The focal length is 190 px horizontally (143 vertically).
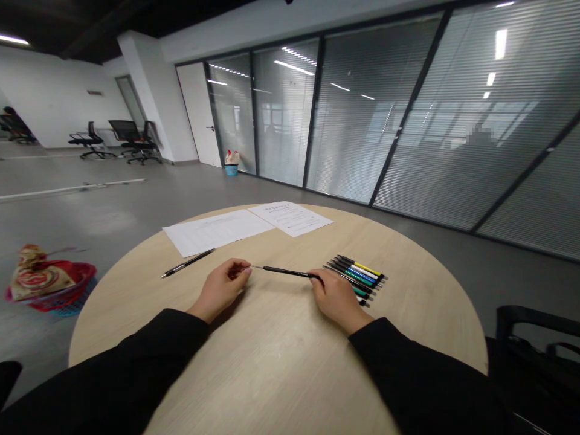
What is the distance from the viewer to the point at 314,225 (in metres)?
0.70

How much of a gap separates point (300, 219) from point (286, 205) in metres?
0.18

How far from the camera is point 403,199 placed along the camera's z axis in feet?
9.11

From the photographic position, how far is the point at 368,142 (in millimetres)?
6265

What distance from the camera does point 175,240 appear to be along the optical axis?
1.916 ft

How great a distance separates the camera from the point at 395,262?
53.4cm

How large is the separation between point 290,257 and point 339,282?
20.9 centimetres

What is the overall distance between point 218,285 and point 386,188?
120.55 inches

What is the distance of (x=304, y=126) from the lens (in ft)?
9.03

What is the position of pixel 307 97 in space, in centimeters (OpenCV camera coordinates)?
(22.2, -199.5, 242.1)

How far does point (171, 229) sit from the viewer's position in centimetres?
64.3

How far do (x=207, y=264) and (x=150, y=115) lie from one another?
5388 millimetres

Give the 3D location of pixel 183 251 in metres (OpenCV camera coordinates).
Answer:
(-0.286, 0.124, 0.533)

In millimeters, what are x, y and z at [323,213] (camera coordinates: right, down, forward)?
(141, -25, 809)

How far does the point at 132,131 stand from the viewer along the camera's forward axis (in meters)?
4.86

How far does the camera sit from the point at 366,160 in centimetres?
549.1
